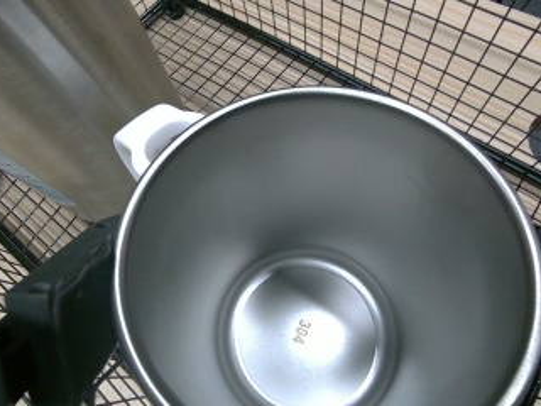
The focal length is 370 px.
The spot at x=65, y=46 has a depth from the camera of 4.4in.
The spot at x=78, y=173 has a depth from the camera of 6.0in.
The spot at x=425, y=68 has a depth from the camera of 9.2in.
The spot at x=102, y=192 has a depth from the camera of 6.6in.
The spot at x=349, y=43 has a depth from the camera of 9.8in.
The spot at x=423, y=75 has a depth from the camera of 9.1in.
